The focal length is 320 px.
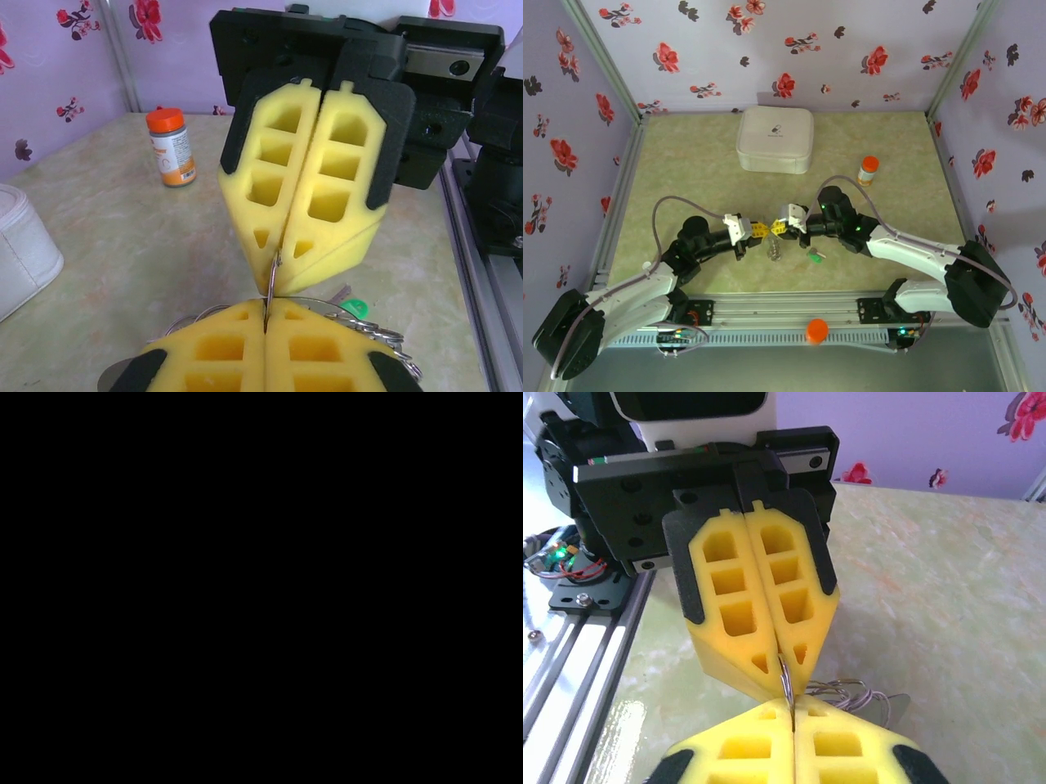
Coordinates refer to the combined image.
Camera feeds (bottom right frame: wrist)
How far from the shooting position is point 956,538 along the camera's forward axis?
494 mm

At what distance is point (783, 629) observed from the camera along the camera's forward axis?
9.9 centimetres

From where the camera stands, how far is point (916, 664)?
321mm

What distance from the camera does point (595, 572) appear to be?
33.6 cm

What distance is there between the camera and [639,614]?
0.33 meters

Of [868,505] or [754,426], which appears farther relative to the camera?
[868,505]

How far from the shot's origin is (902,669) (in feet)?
1.03

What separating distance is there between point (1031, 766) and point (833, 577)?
28.8cm

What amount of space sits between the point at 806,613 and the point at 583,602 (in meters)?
0.29

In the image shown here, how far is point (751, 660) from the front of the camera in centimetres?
9.5

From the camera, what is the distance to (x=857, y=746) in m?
0.07

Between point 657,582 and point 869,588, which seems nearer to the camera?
point 657,582

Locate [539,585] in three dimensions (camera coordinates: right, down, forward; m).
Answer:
(-0.260, -0.004, 0.331)

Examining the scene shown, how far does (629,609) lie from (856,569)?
10.66 inches

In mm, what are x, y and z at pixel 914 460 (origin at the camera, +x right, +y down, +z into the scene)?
(261, -260, 644)

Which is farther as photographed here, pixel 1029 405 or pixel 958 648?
pixel 1029 405

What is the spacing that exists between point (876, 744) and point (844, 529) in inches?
17.08

